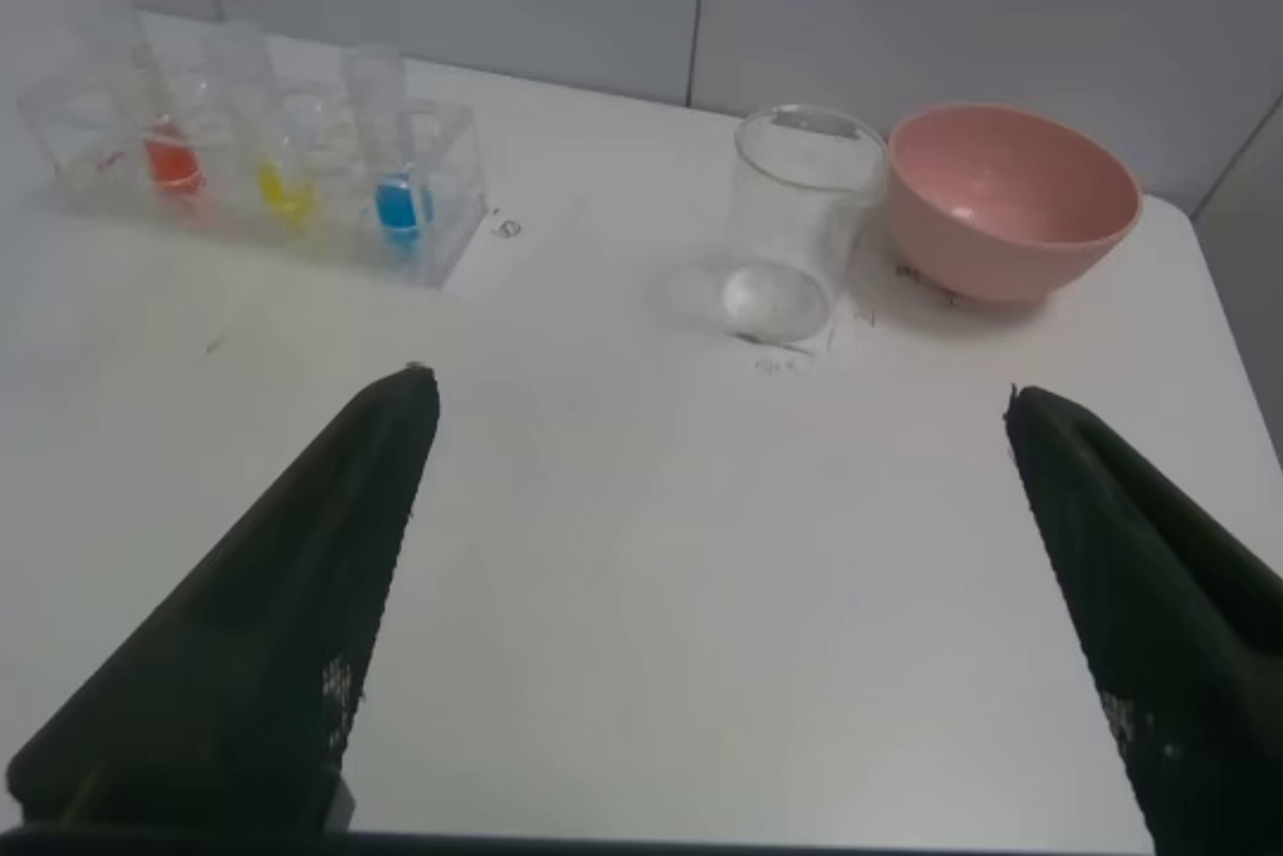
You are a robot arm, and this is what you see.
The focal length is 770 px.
### Find the true width of the bowl. Roughly is fine.
Around 14 centimeters.

### Find the distance between the bowl and the camera. Roughly is fine.
Around 51 centimeters.

